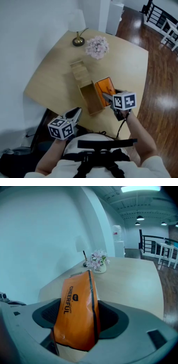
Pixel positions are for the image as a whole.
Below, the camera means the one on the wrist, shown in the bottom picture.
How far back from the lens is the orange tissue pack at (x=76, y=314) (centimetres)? 6.3 centimetres
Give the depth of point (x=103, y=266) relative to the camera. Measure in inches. 17.8 inches
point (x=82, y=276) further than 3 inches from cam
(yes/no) yes
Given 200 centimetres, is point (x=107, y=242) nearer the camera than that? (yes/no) yes
